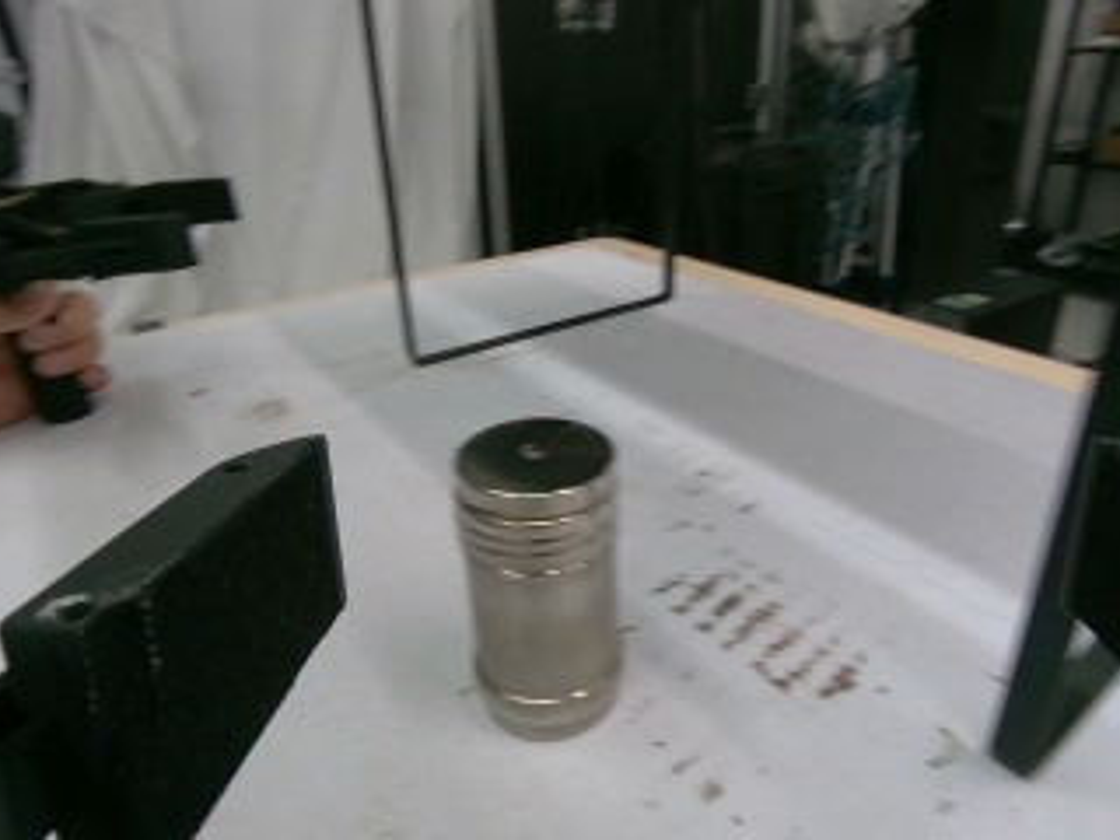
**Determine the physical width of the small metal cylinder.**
3.5 cm.

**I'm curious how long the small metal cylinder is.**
8.6 cm.

